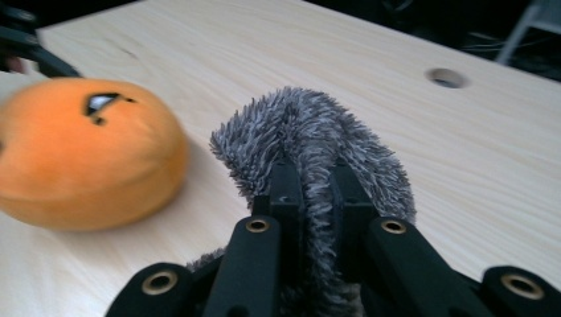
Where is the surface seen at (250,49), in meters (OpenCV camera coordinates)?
(-0.044, -0.163, 0.429)

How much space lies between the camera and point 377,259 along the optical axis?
0.065 metres

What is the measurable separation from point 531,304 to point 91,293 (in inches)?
9.23

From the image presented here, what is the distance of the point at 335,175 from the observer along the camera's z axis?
0.093 metres

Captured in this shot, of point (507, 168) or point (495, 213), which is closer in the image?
point (495, 213)

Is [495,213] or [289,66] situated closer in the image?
[495,213]

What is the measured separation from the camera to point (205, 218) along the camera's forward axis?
0.768 ft

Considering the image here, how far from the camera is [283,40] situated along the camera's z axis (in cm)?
44.9

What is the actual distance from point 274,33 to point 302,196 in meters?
0.432

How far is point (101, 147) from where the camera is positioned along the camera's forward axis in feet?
0.579

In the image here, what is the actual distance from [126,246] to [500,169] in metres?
0.334

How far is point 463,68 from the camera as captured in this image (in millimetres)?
395

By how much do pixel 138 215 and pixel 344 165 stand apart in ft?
0.543

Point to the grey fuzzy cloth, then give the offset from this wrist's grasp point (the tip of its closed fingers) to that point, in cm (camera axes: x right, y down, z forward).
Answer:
(310, 126), offset (0.5, -2.1, 1.7)

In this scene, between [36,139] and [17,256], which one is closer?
[36,139]

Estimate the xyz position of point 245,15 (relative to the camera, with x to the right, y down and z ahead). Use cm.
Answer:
(-6.2, -25.8, 51.6)

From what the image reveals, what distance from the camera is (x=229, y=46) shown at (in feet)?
1.430

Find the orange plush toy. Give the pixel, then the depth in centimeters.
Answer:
[85, 155], 17.4 centimeters

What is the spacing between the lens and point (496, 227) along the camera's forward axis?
0.228 meters
